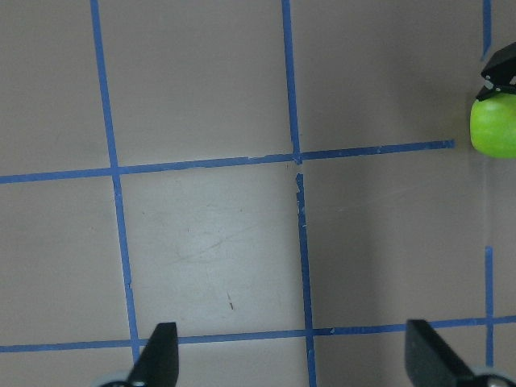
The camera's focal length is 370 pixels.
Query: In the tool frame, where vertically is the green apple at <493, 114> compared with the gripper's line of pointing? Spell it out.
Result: Up twelve centimetres
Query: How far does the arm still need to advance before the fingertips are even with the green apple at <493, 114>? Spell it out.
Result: Twenty-six centimetres
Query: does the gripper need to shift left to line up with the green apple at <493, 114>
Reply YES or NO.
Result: NO
